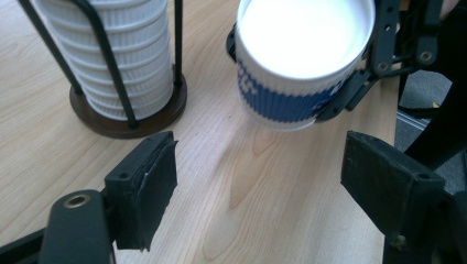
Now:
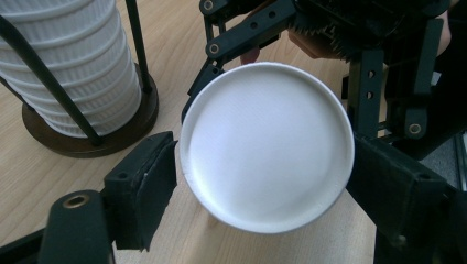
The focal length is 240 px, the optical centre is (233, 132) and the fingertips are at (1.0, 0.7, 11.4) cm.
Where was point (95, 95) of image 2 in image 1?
[140, 79]
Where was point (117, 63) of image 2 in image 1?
[161, 54]
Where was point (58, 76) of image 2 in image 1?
[116, 58]
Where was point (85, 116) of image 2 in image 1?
[129, 98]
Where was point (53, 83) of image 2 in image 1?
[112, 63]
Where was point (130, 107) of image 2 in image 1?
[164, 96]
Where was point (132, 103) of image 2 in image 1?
[166, 93]
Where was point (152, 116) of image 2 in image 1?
[181, 106]
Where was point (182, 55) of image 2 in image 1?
[208, 56]
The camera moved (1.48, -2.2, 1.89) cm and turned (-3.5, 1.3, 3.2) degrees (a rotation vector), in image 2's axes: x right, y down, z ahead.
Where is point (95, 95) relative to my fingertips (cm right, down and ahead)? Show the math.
Match in image 1: (140, 79)
Lens distortion: small
Without the rotation = (140, 79) rotated by (3.5, -1.3, -3.2) degrees = (129, 68)
Shift in x = 129 - 95 = 34 px
Pixels from centre = 129 - 233 = -104 px
Depth = (focal length × move right - pixels from centre × move ahead) / shift = (240 × 1.48 - (-104) × 1.89) / 34 = (355.2 - (-196.56)) / 34 = 551.76 / 34 = 16.2 cm
Right of the camera ≈ -9.5 cm
Down from the camera ≈ -2.5 cm
From the fingertips = (right, down, depth) - fingertips = (-9.5, -2.5, 16.2) - (1.0, 0.7, 11.4) = (-10.5, -3.2, 4.8) cm
Between the fingers? no
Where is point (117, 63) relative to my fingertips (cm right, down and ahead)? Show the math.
Match in image 1: (161, 54)
Lens distortion: small
Without the rotation = (161, 54) rotated by (3.5, -1.3, -3.2) degrees = (149, 41)
Shift in x = 149 - 117 = 32 px
Pixels from centre = 149 - 233 = -84 px
Depth = (focal length × move right - pixels from centre × move ahead) / shift = (240 × 1.48 - (-84) × 1.89) / 32 = (355.2 - (-158.76)) / 32 = 513.96 / 32 = 16.1 cm
Right of the camera = (x - centre x) × depth / focal length = (117 - 233) × 16.1 / 240 = -7.8 cm
Down from the camera = (y - centre y) × depth / focal length = (63 - 132) × 16.1 / 240 = -4.6 cm
From the fingertips = (right, down, depth) - fingertips = (-7.8, -4.6, 16.1) - (1.0, 0.7, 11.4) = (-8.8, -5.3, 4.7) cm
Between the fingers? no
